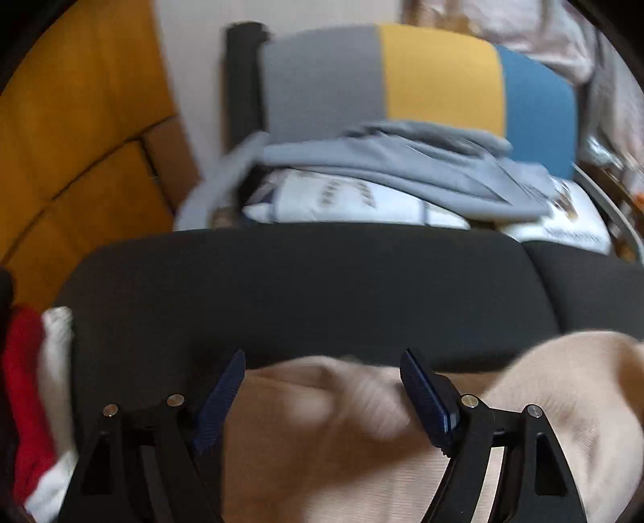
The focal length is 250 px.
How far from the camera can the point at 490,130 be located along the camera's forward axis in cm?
51.3

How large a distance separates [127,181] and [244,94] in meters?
0.515

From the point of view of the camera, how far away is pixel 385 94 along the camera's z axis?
0.539 m

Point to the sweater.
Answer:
(322, 443)

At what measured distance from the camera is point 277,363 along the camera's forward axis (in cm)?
18.4

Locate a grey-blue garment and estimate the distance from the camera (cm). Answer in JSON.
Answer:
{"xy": [402, 169], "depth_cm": 47.9}

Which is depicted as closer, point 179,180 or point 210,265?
point 210,265

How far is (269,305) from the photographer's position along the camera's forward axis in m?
0.223

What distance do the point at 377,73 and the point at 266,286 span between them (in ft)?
2.252

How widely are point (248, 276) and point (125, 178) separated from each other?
2.634ft

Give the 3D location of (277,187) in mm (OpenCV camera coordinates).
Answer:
(-103, -217, 533)

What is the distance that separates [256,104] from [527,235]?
89.6 cm

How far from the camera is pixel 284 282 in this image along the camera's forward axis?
240 millimetres

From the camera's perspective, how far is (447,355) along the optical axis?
17.0 centimetres

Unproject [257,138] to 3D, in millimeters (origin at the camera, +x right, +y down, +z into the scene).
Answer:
(-203, -453, 669)

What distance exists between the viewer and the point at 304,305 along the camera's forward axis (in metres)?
0.218

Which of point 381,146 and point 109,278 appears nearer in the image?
point 109,278

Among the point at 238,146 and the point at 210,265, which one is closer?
the point at 210,265

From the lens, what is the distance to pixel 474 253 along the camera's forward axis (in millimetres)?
235
